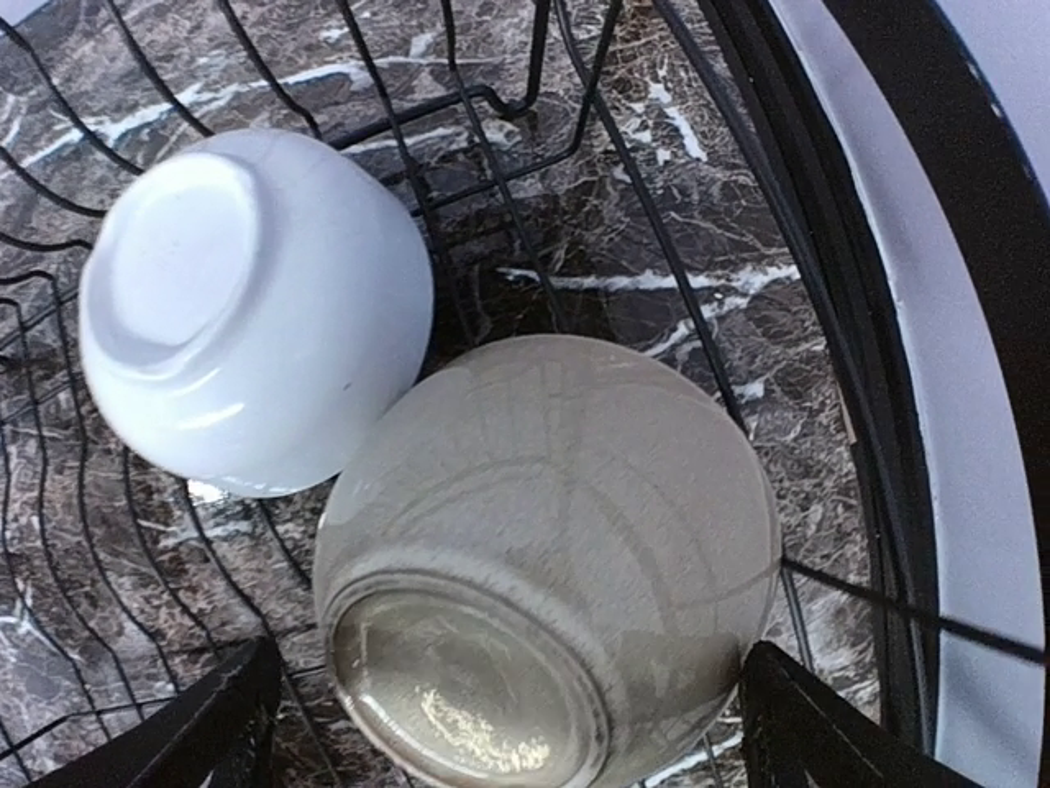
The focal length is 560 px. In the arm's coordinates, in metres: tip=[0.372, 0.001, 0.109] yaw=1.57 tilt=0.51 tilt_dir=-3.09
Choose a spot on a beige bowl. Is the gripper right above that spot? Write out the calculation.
Beige bowl: pixel (548, 537)
Going straight down, the gripper lands at: (511, 680)
Gap right in the image ≈ 0.007 m
Gap up in the image ≈ 0.028 m
Image right, in the arm's axes = (cos(yaw), sin(yaw)) = (cos(1.57), sin(1.57)) = (0.001, 1.000)
Image up, in the arm's axes = (-sin(yaw), cos(yaw)) = (-1.000, 0.001)
Move = gap right × image right + gap up × image up = 0.007 × (0.001, 1.000) + 0.028 × (-1.000, 0.001) = (-0.028, 0.007) m
Goal = tip + move = (0.372, 0.001) + (-0.028, 0.007) = (0.344, 0.008) m
Distance to move = √((-0.028)² + 0.007²) = 0.029 m
Lined up (within 0.02 m)? 0.029 ≥ 0.02, so no
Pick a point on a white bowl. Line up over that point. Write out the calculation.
White bowl: pixel (256, 286)
Going straight down, the gripper lands at: (511, 680)
Gap right in the image ≈ -0.056 m
Gap up in the image ≈ 0.078 m
Image right, in the arm's axes = (cos(yaw), sin(yaw)) = (cos(1.57), sin(1.57)) = (0.001, 1.000)
Image up, in the arm's axes = (-sin(yaw), cos(yaw)) = (-1.000, 0.001)
Move = gap right × image right + gap up × image up = -0.056 × (0.001, 1.000) + 0.078 × (-1.000, 0.001) = (-0.078, -0.056) m
Goal = tip + move = (0.372, 0.001) + (-0.078, -0.056) = (0.294, -0.055) m
Distance to move = √((-0.078)² + (-0.056)²) = 0.096 m
Lined up to begin with (within 0.02 m)? 0.096 ≥ 0.02, so no
